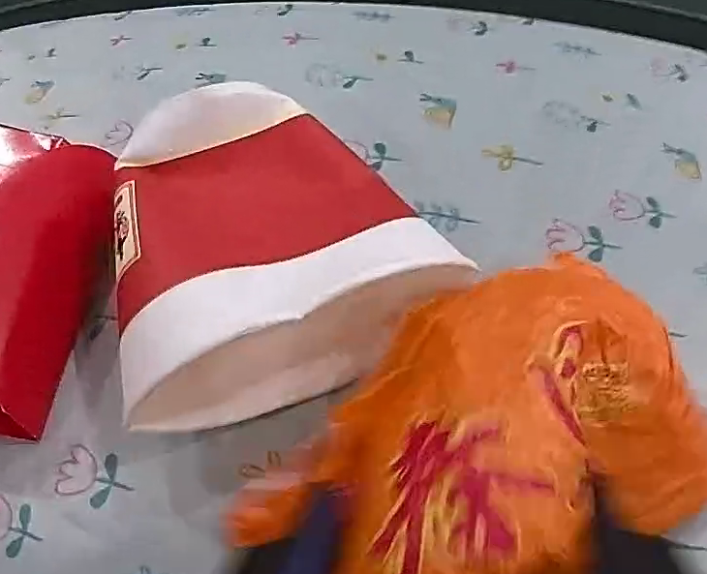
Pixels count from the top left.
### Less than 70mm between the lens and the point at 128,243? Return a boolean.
false

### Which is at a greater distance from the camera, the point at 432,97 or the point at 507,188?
point at 432,97

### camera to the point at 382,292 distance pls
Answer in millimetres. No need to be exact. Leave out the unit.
133

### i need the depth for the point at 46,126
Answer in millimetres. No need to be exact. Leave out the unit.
236

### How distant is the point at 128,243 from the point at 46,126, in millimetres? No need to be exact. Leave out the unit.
137

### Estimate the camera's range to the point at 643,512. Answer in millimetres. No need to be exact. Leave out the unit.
102

